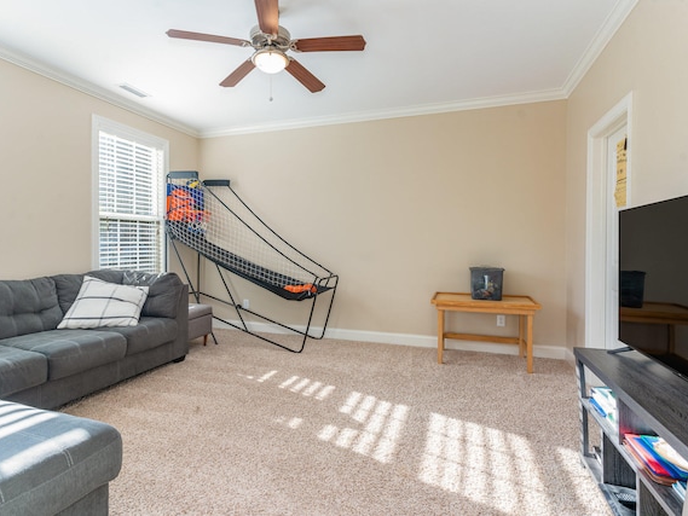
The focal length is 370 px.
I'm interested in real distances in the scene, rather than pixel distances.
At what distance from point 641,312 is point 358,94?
295cm

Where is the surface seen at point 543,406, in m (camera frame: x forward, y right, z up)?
(2.50, 1.33, -0.99)

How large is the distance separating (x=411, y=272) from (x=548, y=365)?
1522mm

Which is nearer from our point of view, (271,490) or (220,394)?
(271,490)

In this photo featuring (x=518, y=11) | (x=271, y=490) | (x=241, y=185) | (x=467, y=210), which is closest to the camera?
(x=271, y=490)

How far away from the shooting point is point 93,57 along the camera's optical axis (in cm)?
293

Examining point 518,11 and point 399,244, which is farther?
point 399,244

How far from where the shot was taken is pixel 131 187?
397 cm

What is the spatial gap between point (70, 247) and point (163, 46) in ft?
6.34

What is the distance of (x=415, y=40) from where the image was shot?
8.78 feet

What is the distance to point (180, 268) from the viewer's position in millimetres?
4616

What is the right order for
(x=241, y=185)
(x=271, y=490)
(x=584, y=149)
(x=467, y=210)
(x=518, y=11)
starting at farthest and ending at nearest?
1. (x=241, y=185)
2. (x=467, y=210)
3. (x=584, y=149)
4. (x=518, y=11)
5. (x=271, y=490)

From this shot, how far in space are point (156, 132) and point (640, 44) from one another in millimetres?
4337

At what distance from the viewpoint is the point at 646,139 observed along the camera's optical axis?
81.2 inches

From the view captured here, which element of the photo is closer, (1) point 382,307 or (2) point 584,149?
(2) point 584,149

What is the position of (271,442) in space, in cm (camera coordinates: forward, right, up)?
(202, -39, -100)

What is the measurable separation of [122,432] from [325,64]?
293 cm

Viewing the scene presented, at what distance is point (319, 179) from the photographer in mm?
4338

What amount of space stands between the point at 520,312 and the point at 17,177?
4.21 metres

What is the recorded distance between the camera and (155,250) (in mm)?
4333

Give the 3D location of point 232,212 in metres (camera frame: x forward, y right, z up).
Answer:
(4.61, -1.38, 0.57)

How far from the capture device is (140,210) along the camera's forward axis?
409 centimetres

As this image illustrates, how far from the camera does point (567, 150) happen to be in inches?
139
